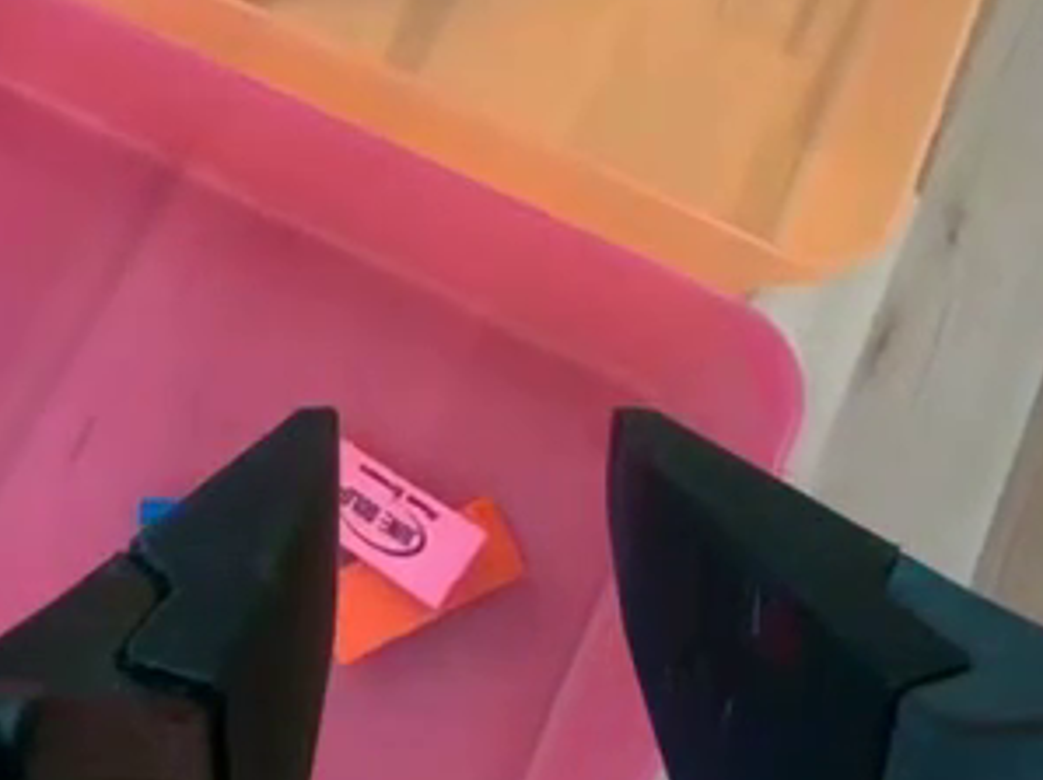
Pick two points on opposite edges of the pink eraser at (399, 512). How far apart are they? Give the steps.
Real size: about 2.1 cm
Endpoints: (367, 561), (418, 486)
Size in the image = sqrt((418 - 367)^2 + (561 - 486)^2) = 91 px
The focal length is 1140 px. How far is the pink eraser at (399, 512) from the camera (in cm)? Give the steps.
Distance = focal length * real size / size in the image = 1140 * 2.1 / 91 = 26.3 cm
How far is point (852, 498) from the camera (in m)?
0.28
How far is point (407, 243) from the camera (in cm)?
28.5
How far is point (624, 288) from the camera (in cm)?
24.4
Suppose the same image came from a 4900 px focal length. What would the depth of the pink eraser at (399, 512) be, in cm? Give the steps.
Distance = focal length * real size / size in the image = 4900 * 2.1 / 91 = 113.1 cm
